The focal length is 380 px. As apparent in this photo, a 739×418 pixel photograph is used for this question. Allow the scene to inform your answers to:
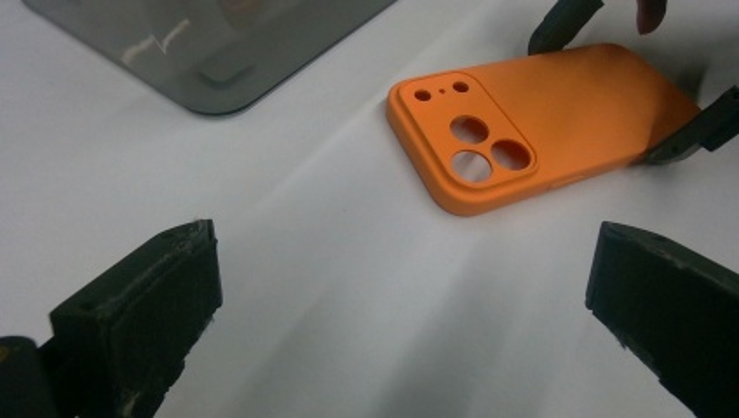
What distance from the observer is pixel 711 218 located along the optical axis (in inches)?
6.76

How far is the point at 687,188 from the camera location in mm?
180

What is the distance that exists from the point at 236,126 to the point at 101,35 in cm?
10.2

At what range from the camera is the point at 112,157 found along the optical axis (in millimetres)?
161

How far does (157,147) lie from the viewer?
166mm

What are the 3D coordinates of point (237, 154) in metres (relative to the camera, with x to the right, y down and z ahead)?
(-0.058, -0.024, 0.167)

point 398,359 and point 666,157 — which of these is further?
point 666,157

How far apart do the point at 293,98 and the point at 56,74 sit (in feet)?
0.380

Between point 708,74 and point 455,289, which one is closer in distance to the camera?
point 455,289

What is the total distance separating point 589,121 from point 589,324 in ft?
0.322

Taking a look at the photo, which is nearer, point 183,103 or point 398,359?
point 398,359

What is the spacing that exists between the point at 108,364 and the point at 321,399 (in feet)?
0.255

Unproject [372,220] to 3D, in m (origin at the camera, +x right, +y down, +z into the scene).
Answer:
(0.001, 0.005, 0.155)

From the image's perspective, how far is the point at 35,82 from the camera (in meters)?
0.180

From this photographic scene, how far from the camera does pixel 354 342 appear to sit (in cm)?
12.9

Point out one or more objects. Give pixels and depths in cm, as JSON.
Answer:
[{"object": "grey box", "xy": [210, 44], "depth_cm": 20.5}]

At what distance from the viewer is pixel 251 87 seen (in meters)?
0.187

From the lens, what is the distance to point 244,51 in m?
0.203
